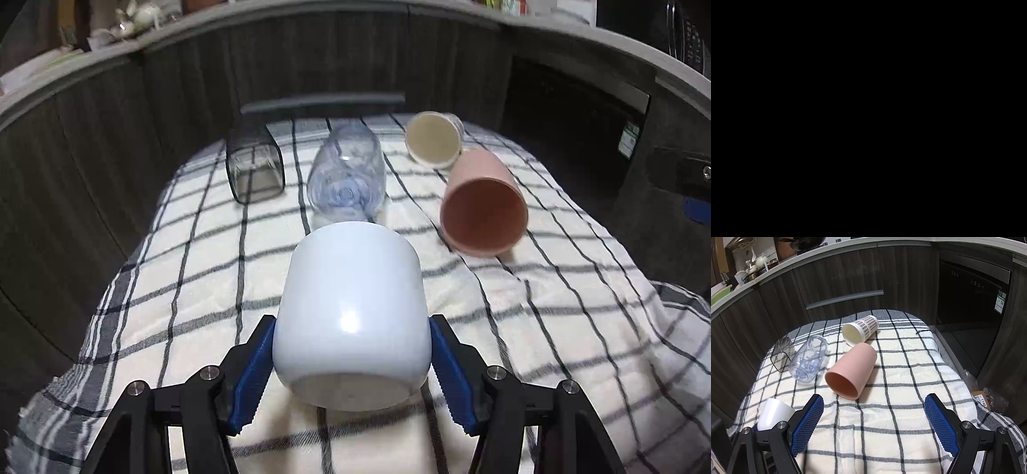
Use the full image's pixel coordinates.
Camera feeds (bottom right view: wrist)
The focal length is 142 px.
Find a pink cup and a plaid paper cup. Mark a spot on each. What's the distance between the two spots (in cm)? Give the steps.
Pink cup: pixel (852, 372), depth: about 23.7 cm
Plaid paper cup: pixel (860, 332), depth: about 35.0 cm
Difference across the image: about 8.8 cm
Depth difference = 35.0 - 23.7 = 11.3 cm
Distance = sqrt(difference across the image^2 + depth difference^2) = sqrt(8.8^2 + 11.3^2) = 14.3 cm
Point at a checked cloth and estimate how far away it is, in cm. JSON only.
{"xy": [895, 429], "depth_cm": 21.4}
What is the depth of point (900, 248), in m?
0.699
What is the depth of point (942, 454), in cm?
16.4
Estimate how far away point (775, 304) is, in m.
0.891
